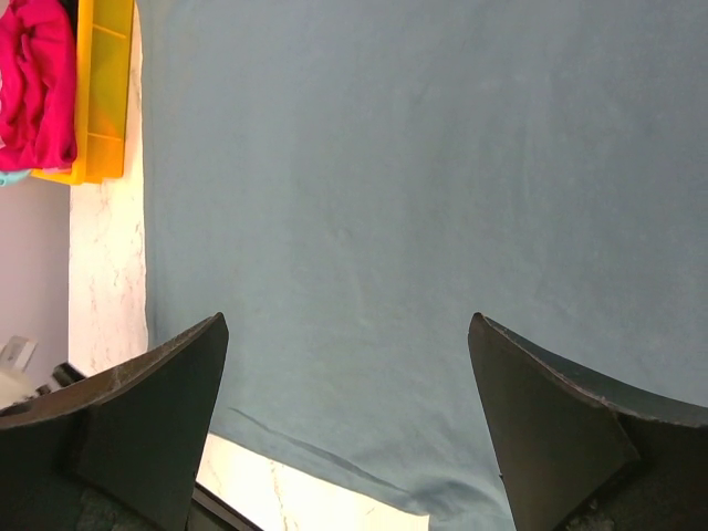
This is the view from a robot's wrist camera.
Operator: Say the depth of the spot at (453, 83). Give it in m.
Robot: 0.285 m
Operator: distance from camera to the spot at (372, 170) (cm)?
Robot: 32.7 cm
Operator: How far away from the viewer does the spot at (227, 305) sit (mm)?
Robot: 439 mm
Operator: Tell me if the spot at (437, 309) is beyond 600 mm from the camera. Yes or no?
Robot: no
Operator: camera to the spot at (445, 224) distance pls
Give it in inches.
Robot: 11.5 in
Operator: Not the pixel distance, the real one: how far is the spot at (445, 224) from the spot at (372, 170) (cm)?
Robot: 7.3 cm
